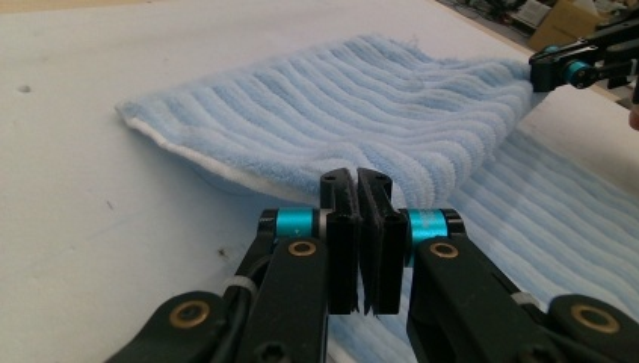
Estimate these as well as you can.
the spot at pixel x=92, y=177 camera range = 16.0 cm.
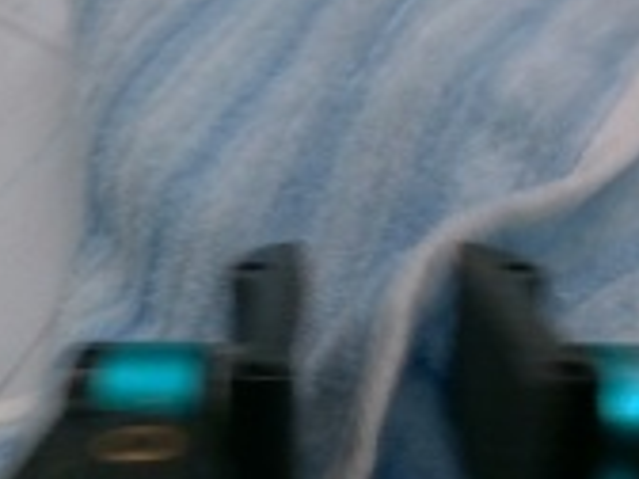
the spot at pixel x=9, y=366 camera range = 14.1 cm.
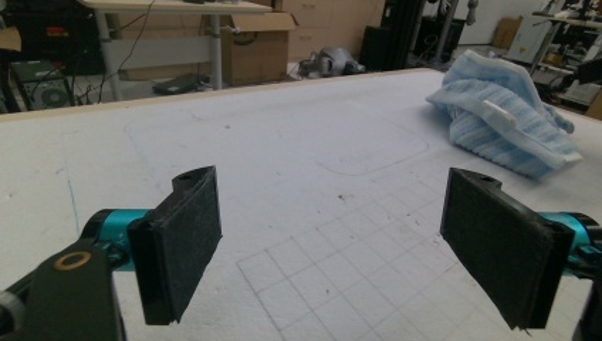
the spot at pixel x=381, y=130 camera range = 36.6 cm.
